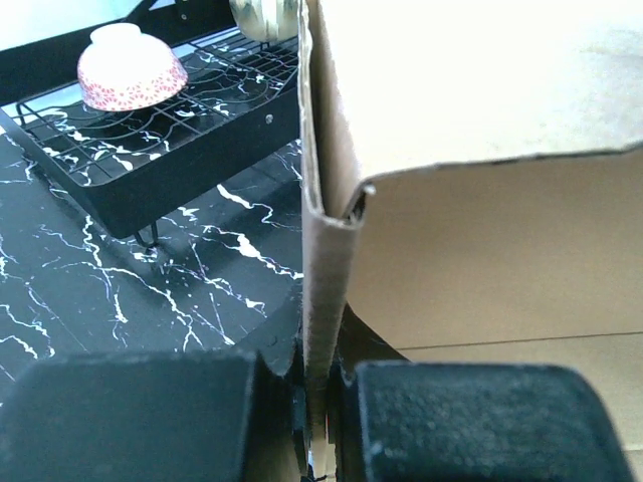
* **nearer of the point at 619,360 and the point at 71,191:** the point at 619,360
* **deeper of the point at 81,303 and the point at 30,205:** the point at 30,205
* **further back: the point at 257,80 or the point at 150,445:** the point at 257,80
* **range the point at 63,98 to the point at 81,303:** 32cm
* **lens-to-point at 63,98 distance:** 46cm
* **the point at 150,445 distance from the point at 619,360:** 26cm
